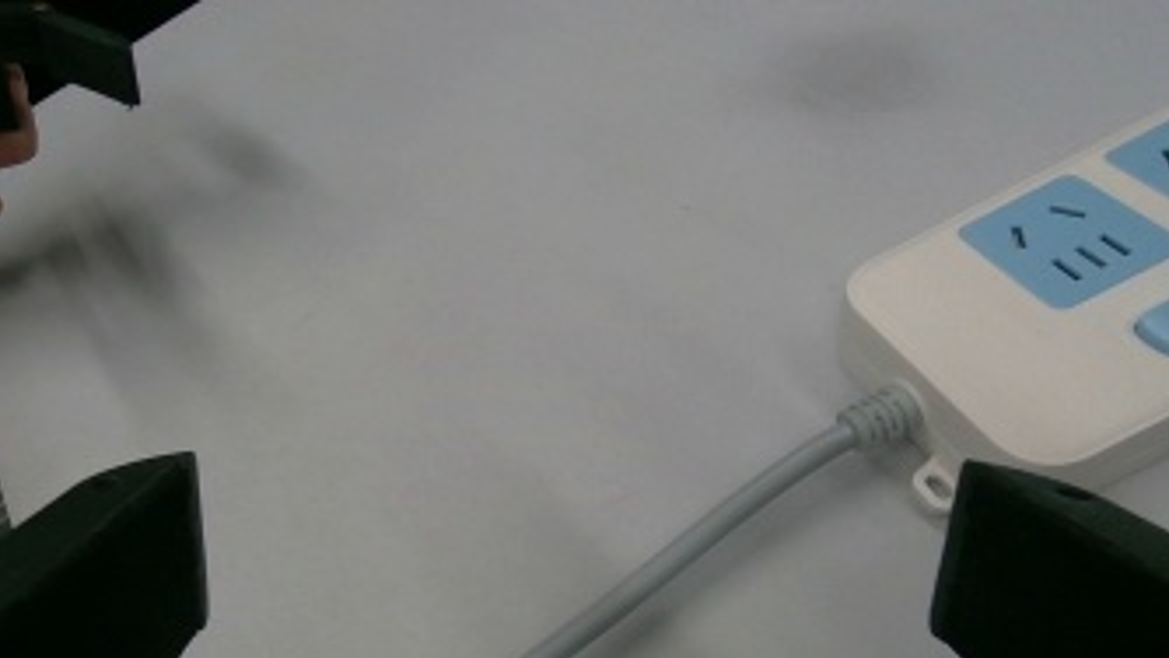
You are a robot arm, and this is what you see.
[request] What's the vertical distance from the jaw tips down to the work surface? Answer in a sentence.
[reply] The tool tip's height over the work surface is 3.8 inches.
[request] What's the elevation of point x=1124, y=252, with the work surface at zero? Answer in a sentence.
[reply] Point x=1124, y=252 is 1.1 inches above the work surface.
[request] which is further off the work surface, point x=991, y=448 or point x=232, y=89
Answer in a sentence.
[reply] The one that's higher is point x=991, y=448.
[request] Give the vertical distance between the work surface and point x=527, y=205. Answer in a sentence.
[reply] Relative to the work surface, the height of point x=527, y=205 is 0.0 inches.
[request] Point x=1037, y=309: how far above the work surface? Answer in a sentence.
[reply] Point x=1037, y=309 is 1.1 inches above the work surface.
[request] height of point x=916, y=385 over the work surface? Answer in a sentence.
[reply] Point x=916, y=385 is 0.9 inches above the work surface.
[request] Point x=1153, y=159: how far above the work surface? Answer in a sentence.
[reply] Measured up from the work surface, point x=1153, y=159 is at 1.1 inches.
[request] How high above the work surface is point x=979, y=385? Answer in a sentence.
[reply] Point x=979, y=385 is 1.1 inches above the work surface.
